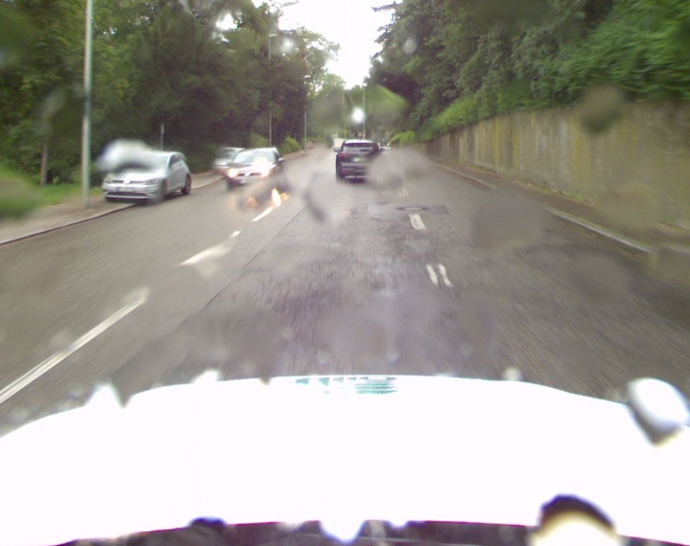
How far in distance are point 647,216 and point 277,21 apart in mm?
54076

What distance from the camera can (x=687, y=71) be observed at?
8.52m

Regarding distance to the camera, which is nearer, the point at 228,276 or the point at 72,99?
the point at 228,276

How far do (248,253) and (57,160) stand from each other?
39797mm

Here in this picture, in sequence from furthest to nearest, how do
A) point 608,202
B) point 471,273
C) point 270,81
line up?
point 270,81, point 608,202, point 471,273

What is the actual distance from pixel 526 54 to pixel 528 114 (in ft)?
11.0

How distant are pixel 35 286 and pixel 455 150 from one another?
32998 mm

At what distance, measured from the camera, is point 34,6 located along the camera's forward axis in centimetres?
1889

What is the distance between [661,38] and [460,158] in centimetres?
2740

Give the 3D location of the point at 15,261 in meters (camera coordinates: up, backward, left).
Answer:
(0.20, -9.11, 4.71)

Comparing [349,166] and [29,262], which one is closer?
[29,262]

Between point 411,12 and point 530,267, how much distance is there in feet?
120

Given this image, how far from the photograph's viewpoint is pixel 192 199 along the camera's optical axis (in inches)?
722

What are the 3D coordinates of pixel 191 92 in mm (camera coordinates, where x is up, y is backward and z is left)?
(8224, -28151, 7152)

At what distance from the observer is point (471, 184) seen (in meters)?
21.4

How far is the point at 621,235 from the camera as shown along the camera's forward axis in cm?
953

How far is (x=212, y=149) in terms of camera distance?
34691 millimetres

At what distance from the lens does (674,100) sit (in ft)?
32.7

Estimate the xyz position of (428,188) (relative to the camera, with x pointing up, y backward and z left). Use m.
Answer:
(2.62, -19.49, -2.61)

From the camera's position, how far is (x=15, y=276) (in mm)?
7810

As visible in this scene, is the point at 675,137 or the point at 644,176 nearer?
the point at 675,137

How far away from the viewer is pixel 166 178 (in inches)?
715

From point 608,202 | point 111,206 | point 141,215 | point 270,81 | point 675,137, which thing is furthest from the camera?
point 270,81
